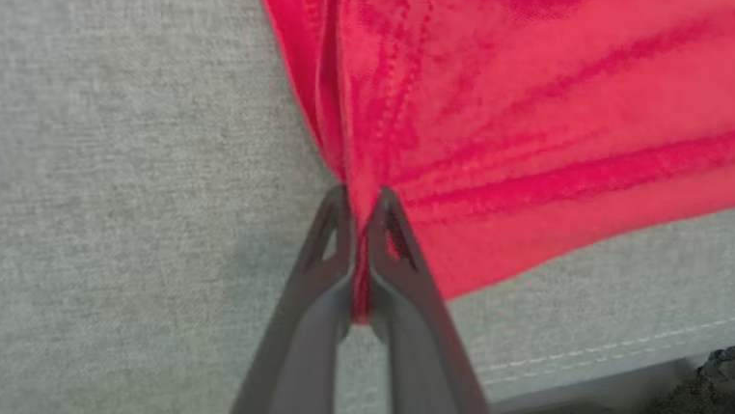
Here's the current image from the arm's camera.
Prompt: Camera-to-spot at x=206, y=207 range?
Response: 4.5 inches

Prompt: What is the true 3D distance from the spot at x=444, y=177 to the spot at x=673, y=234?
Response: 3.2 inches

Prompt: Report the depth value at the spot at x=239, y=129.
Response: 4.4 inches

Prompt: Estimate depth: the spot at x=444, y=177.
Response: 4.8 inches

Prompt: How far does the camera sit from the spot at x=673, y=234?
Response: 5.8 inches

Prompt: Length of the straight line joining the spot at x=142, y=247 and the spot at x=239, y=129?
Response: 1.5 inches

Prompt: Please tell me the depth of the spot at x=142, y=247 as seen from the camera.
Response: 4.4 inches

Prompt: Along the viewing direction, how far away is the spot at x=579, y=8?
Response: 4.9 inches

